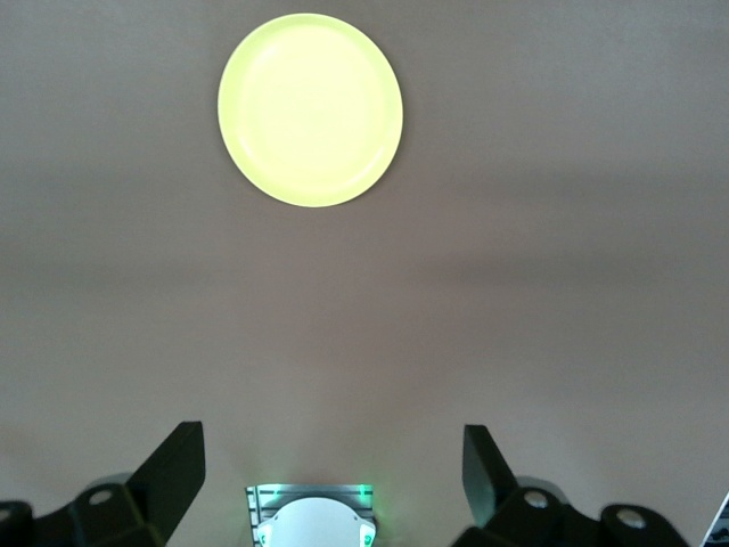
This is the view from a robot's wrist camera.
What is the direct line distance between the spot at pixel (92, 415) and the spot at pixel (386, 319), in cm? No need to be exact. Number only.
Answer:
43
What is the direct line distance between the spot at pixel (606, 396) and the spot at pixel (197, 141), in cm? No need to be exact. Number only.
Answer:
61
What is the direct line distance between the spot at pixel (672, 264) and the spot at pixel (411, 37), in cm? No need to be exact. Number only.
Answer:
41
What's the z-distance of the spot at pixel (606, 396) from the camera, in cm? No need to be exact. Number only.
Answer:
61
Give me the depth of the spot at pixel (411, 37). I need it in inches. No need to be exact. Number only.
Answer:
17
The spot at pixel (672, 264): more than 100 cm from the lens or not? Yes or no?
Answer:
No
